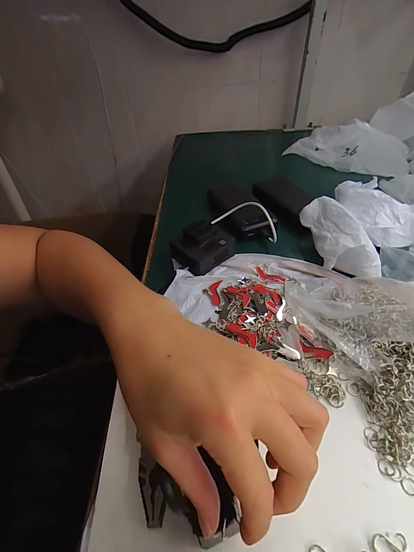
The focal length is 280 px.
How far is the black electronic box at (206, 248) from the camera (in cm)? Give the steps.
Edge pixels: (220, 229), (183, 267)
True span ≈ 8.2 cm
Span in pixels = √((220 − 183)² + (267 − 229)²) = 53 px
Distance = focal length × true span ÷ span in pixels = 280 × 8.2 ÷ 53 = 43.3 cm
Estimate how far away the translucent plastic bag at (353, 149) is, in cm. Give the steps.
Edge pixels: (283, 152), (409, 167)
True span ≈ 29.1 cm
Span in pixels = √((409 − 283)² + (167 − 152)²) = 127 px
Distance = focal length × true span ÷ span in pixels = 280 × 29.1 ÷ 127 = 64.2 cm
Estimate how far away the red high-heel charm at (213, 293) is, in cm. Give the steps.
Edge pixels: (218, 280), (218, 306)
True span ≈ 3.6 cm
Span in pixels = 306 − 280 = 26 px
Distance = focal length × true span ÷ span in pixels = 280 × 3.6 ÷ 26 = 38.8 cm
